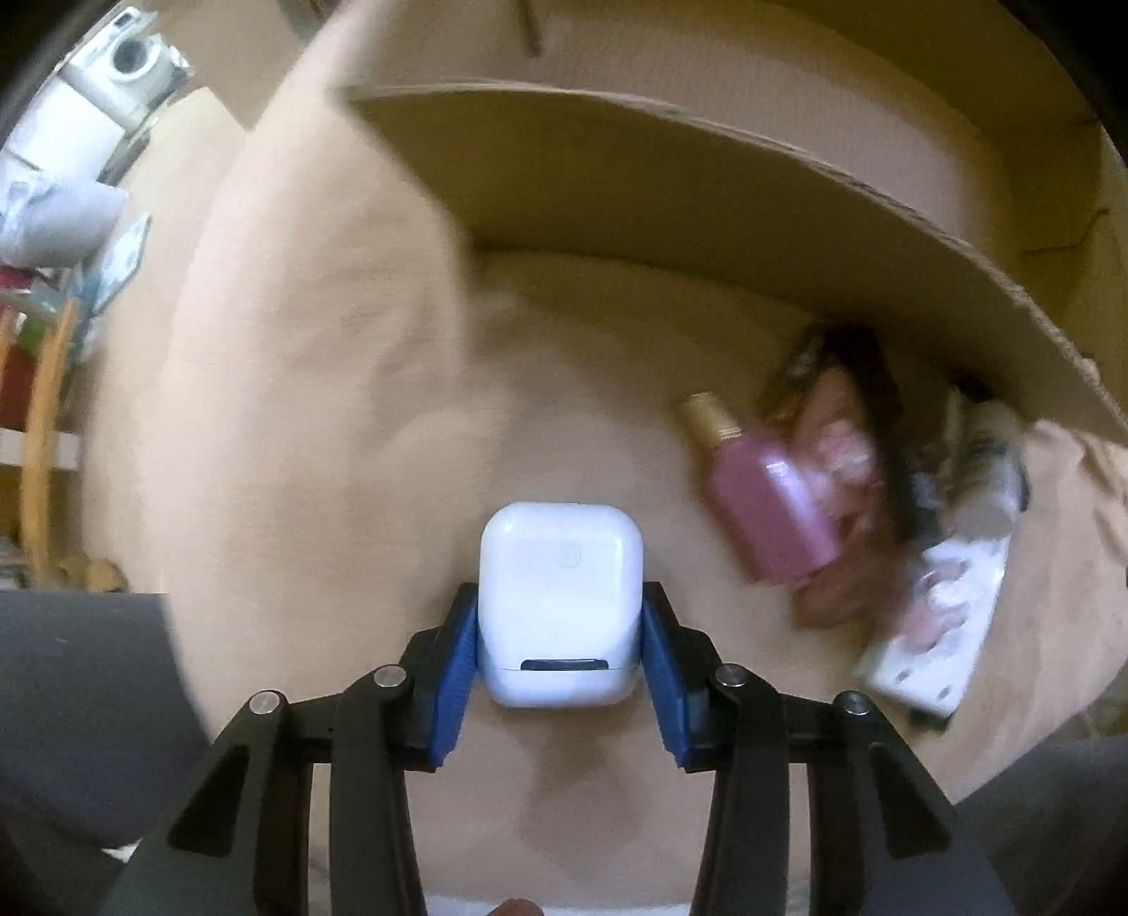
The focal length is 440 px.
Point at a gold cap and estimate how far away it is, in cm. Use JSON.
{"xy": [712, 419], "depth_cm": 11.3}
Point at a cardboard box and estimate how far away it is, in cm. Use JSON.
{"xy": [706, 191], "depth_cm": 5.9}
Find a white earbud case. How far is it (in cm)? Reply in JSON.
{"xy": [561, 599], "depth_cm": 10.3}
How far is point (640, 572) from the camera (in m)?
0.107
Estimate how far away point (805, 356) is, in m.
0.115
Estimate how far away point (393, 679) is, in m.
0.076
